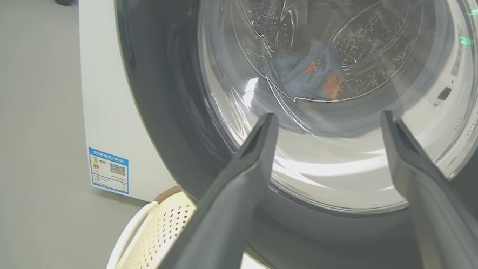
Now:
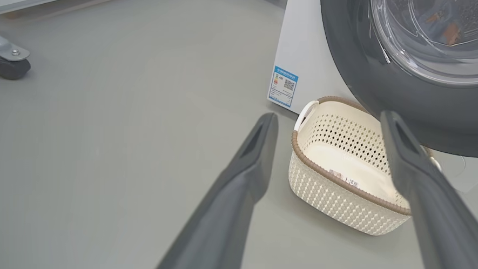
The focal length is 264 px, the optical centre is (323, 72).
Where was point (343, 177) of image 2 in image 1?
out of view
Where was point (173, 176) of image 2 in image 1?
out of view
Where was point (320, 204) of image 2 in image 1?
out of view
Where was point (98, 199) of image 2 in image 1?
out of view
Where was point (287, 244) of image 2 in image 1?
out of view
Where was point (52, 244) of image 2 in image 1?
out of view
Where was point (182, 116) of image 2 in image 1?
out of view
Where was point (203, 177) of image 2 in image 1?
out of view
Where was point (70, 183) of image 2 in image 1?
out of view
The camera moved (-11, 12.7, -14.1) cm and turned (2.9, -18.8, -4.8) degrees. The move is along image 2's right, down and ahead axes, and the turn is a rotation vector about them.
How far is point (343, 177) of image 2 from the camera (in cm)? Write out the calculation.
In image 1: out of view, so can't triangulate
Depth by eye ≈ 57.5 cm
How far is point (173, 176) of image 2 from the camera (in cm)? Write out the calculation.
In image 1: out of view, so can't triangulate
Depth by eye ≈ 46.9 cm
